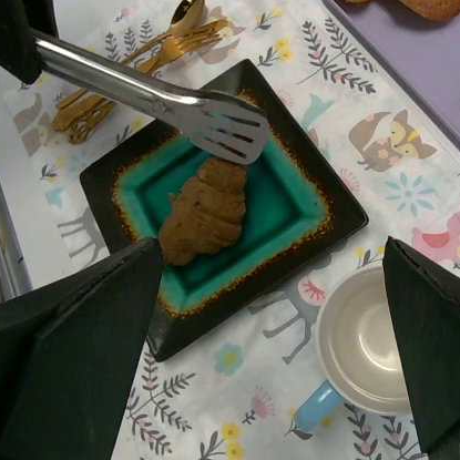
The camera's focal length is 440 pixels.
Locate any bread with one point.
(204, 211)
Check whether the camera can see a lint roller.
no
Point to a teal plate, then give the depth in mm.
(290, 188), 380 millimeters
Can you see the cup?
yes
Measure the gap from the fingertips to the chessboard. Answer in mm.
I can't answer that: there isn't a chessboard in the photo.
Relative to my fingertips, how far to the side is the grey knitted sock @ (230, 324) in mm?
This image doesn't seem to have a grey knitted sock in it.
